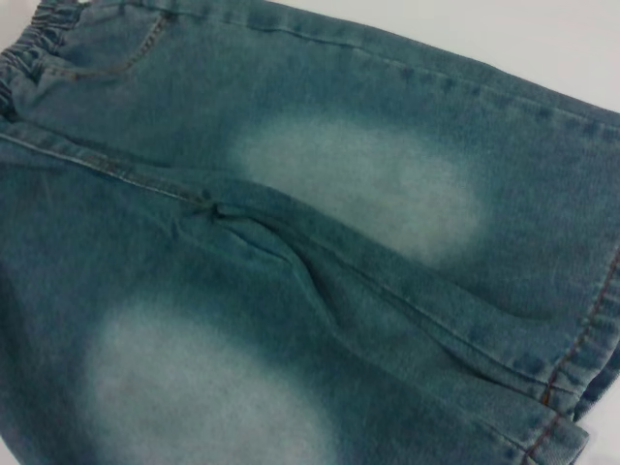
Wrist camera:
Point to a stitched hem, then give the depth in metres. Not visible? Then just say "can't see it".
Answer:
(572,372), 0.290 m
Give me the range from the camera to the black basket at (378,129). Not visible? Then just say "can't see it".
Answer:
can't see it
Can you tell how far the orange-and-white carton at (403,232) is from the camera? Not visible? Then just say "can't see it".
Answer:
can't see it
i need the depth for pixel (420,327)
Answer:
0.309 m
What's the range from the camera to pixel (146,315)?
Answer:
0.363 m
